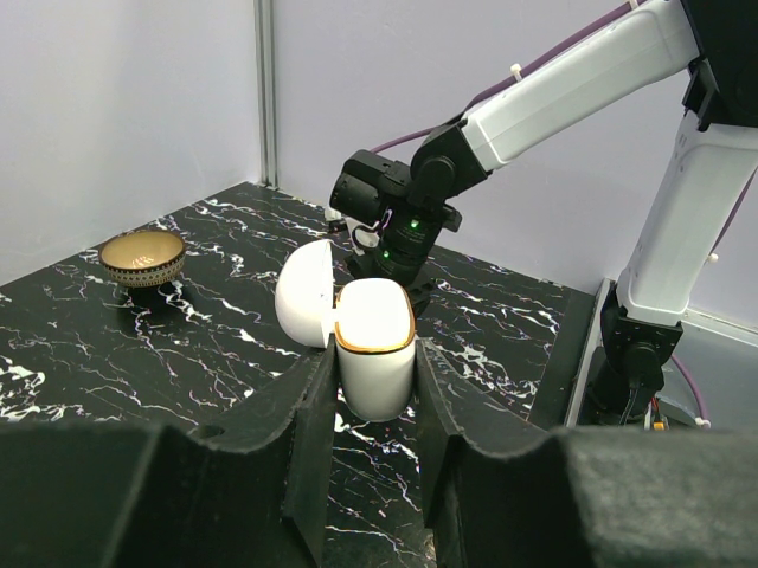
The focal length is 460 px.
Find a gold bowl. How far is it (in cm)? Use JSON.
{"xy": [140, 259], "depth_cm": 66.3}
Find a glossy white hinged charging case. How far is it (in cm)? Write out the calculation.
Location: (372, 324)
Edge pixels: (295, 252), (410, 389)
Size in pixels = sqrt((410 - 295)^2 + (389 - 252)^2) = 179 px
Physical size: about 5.2 cm
Depth = focal length * physical size / size in pixels = 460 * 5.2 / 179 = 13.4 cm
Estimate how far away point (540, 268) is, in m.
0.852
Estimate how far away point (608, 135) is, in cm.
70.3
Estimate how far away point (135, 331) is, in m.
0.590
